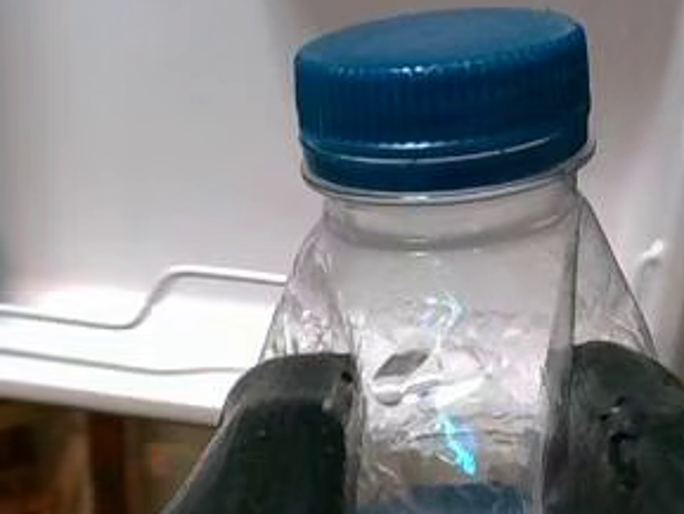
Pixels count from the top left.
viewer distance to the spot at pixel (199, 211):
0.37m
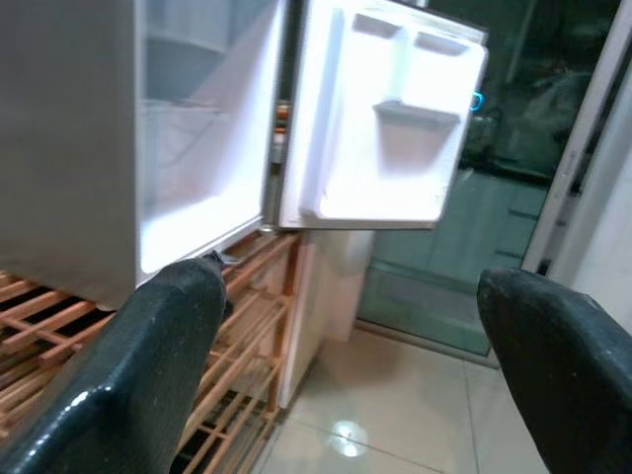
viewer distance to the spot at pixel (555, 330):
0.07m
